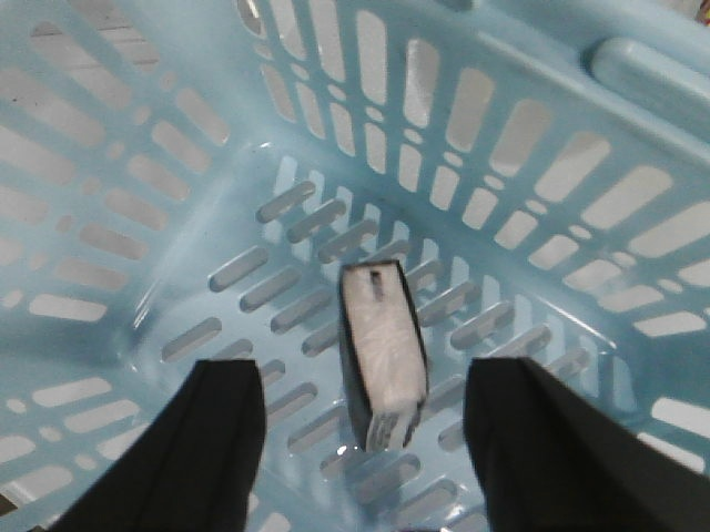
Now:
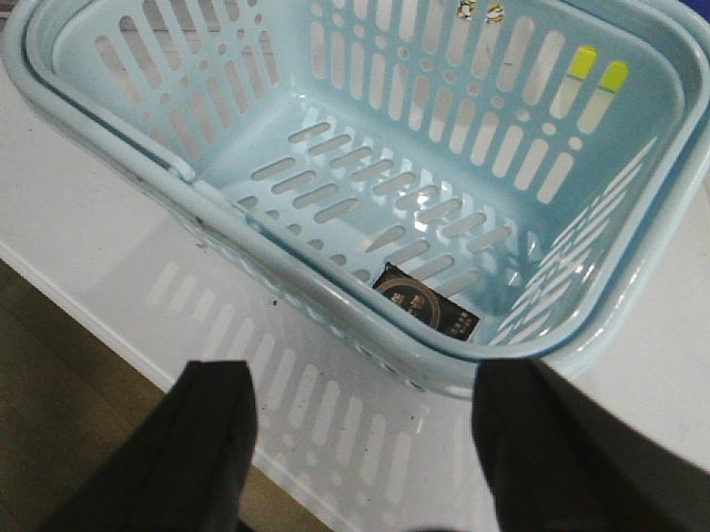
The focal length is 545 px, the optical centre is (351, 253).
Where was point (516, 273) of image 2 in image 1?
hidden
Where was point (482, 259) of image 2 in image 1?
hidden
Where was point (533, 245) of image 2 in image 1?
[621, 382]
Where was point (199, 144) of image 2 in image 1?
[120, 267]
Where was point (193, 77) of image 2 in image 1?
[76, 208]
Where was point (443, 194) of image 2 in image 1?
[486, 297]
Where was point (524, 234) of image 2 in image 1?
[608, 362]
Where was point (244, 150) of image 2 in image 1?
[195, 240]
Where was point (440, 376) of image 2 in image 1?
out of view
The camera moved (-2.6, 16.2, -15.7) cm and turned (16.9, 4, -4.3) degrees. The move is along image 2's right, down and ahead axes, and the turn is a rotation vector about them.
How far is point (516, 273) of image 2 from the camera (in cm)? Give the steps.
Match in image 1: hidden, so can't triangulate
Estimated depth ~ 40.8 cm
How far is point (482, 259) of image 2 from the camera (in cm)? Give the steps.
Match in image 1: hidden, so can't triangulate
Estimated depth ~ 41.2 cm
